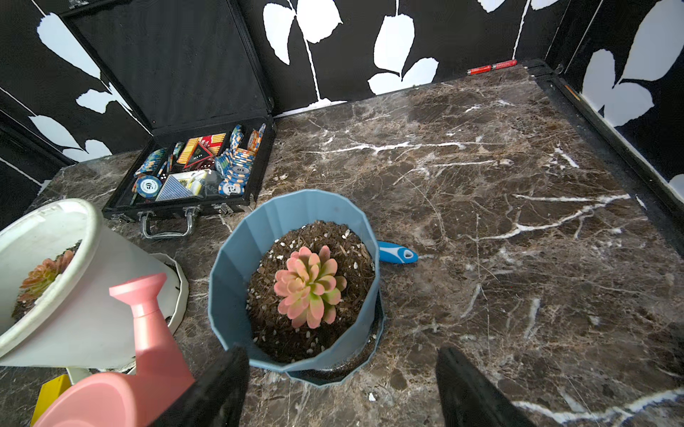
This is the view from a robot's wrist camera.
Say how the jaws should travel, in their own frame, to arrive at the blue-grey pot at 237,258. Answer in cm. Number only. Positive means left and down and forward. (9.5, 4.0, 11.8)
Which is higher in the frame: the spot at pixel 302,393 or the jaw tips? the jaw tips
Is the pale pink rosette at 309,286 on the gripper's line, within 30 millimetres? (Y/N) N
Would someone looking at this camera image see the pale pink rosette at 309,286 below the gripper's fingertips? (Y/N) N
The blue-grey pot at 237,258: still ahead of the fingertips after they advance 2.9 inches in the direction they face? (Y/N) Y
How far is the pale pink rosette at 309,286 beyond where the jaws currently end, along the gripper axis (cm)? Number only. 8.6
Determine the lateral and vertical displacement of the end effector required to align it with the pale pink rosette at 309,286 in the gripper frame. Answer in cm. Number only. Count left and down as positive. (2.5, 4.3)
